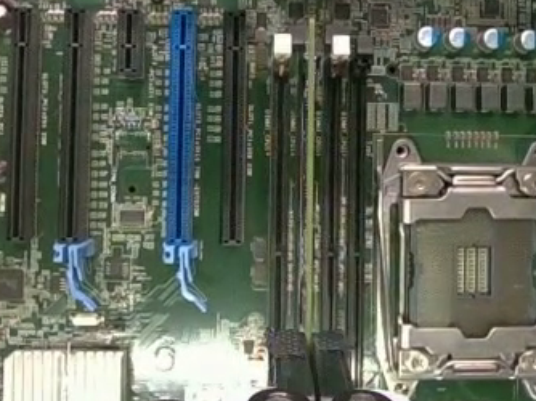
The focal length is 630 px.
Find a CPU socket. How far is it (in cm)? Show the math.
Pixel: (479, 303)
Edge pixels: (476, 376), (481, 164)
Apparent span = √((481 − 476)² + (376 − 164)²) = 212 px
Real span ≈ 8.3 cm
Distance = focal length × real span ÷ apparent span = 630 × 8.3 ÷ 212 = 24.7 cm
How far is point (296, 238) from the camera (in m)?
0.249
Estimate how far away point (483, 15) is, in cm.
25.7
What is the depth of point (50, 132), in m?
0.248
